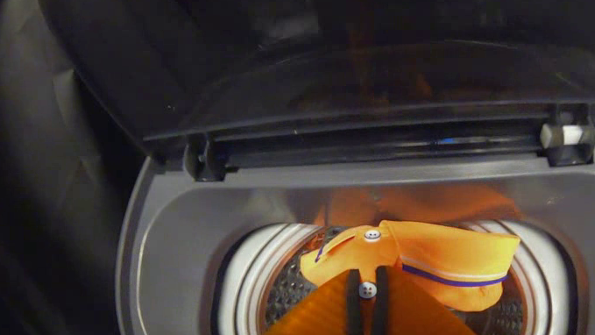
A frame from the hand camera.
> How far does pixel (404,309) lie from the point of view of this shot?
9.9 cm
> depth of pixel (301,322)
9.9 cm
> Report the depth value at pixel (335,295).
12.0 cm
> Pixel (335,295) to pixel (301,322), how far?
2.7 cm
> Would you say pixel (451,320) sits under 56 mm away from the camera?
No
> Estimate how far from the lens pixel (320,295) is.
12.0 cm
